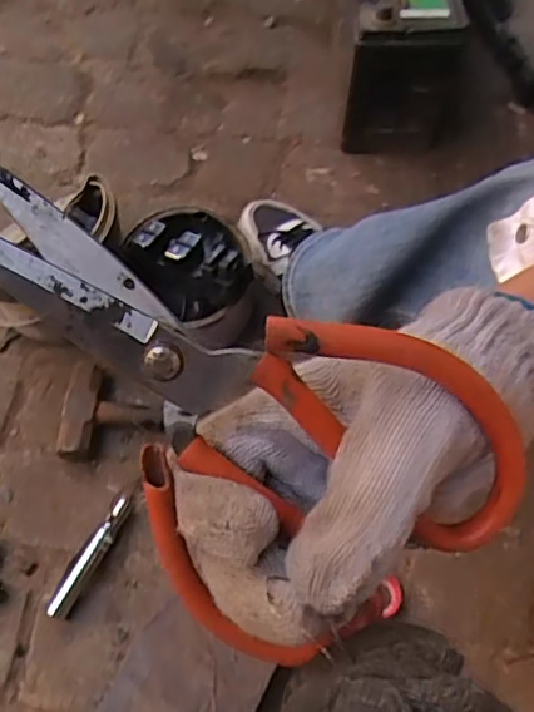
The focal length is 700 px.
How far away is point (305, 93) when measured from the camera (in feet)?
2.964

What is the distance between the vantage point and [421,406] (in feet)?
0.711

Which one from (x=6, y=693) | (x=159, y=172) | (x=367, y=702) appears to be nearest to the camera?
(x=367, y=702)

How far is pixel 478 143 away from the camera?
95.1 cm

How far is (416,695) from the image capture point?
7.52 inches

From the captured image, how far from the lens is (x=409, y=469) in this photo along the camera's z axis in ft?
0.680

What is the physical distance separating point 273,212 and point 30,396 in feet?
1.118

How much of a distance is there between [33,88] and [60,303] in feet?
2.668

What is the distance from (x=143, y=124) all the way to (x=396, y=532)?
782mm

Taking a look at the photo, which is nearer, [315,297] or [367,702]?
[367,702]

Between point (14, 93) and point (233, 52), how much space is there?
304 millimetres

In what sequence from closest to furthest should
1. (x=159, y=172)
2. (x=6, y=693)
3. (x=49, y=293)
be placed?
(x=49, y=293) < (x=6, y=693) < (x=159, y=172)

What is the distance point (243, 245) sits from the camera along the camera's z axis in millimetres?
756

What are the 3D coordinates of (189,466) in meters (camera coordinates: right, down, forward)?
(-0.025, 0.035, 0.224)

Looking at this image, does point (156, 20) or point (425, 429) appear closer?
point (425, 429)

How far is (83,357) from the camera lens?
740 mm

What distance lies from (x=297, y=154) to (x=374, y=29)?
0.631ft

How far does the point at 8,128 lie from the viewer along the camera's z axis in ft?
2.980

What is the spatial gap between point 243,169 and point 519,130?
15.89 inches

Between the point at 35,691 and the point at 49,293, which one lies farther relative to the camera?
the point at 35,691

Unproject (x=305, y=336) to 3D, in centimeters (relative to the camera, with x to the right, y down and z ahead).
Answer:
(1.1, -0.6, 21.1)

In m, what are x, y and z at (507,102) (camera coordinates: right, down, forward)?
(0.327, -0.348, 0.943)

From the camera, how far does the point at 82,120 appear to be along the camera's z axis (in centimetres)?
88.3
